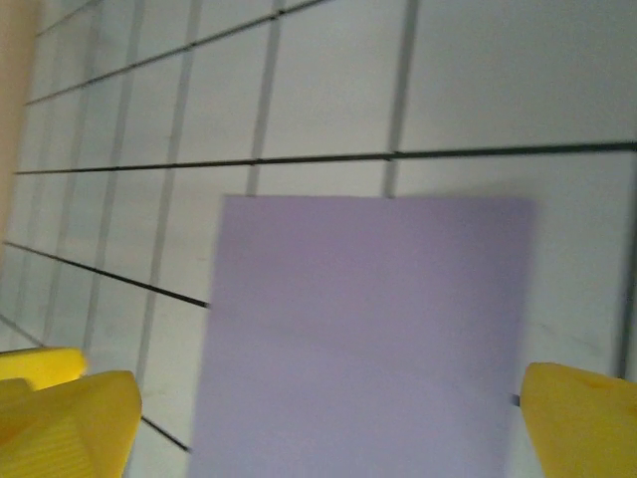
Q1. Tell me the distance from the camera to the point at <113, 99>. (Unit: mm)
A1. 395 mm.

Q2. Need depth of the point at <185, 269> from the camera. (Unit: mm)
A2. 292 mm.

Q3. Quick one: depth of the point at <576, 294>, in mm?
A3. 145 mm.

